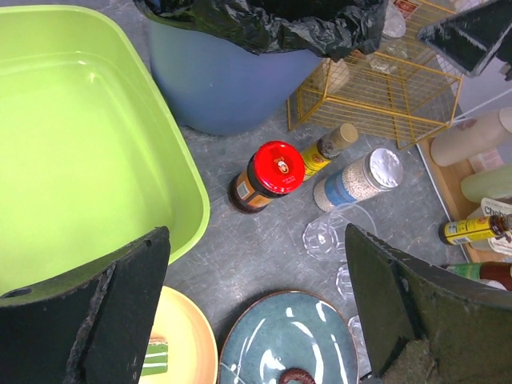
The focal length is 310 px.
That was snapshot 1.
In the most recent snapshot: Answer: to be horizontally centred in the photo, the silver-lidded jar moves left.
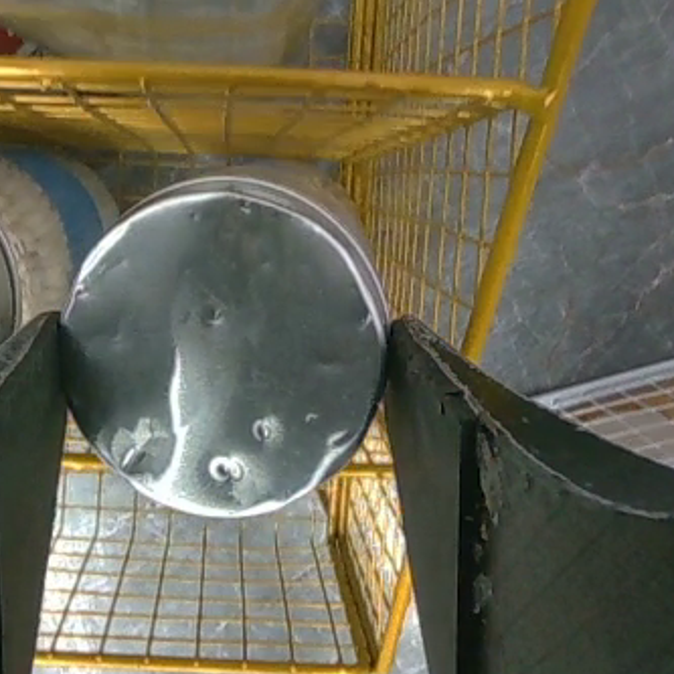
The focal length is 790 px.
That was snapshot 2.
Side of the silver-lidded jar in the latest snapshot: left.
